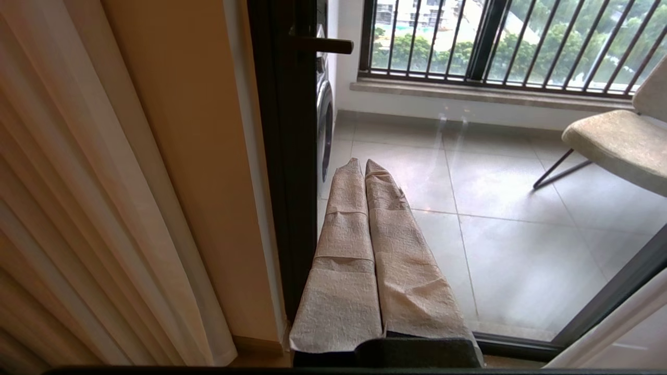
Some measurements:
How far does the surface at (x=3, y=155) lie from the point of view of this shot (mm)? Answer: 510
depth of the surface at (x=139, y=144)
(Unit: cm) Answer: 56.4
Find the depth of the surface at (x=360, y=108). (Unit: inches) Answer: 85.3
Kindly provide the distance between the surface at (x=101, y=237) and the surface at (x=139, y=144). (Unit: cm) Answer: 19.3
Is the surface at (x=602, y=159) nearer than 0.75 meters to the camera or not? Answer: nope
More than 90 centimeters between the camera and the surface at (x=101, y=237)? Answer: nope
